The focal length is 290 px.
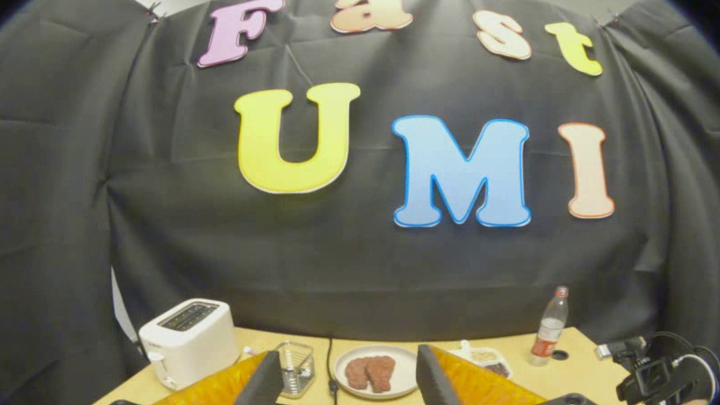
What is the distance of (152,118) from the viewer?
0.76 m

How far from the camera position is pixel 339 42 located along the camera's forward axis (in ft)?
2.42

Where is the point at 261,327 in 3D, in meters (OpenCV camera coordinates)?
(-0.296, 0.426, 0.755)

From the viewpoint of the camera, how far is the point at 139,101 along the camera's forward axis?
757mm

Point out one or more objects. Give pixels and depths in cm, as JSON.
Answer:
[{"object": "white toaster", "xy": [189, 339], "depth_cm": 43.0}]

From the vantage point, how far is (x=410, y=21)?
720 mm

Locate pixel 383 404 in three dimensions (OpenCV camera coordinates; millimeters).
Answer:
(57, 466, 453)

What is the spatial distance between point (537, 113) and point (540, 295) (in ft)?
1.96

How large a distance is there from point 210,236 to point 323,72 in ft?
2.03

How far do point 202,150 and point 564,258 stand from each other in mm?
1112

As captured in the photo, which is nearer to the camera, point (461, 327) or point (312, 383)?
point (312, 383)

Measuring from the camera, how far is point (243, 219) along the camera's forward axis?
73.2 cm

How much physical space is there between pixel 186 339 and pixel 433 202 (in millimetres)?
666

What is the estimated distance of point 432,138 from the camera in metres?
0.70

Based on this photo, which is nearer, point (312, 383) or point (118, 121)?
point (312, 383)

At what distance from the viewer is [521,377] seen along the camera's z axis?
48.1 cm

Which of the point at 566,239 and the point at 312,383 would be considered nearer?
the point at 312,383

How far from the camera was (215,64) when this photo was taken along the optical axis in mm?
759
